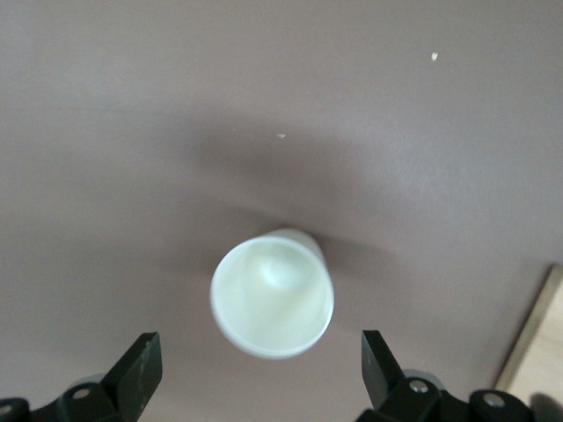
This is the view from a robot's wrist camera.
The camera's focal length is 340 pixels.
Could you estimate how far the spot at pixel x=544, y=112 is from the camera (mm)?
roughly 242 millimetres
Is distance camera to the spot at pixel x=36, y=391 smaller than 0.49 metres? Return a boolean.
true
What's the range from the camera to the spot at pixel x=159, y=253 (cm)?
roughly 30.7 centimetres
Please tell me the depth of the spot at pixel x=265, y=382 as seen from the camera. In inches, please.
roughly 12.2 inches
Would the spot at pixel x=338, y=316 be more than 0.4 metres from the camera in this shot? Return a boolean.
false
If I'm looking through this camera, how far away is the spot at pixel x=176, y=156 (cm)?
roughly 29.2 centimetres
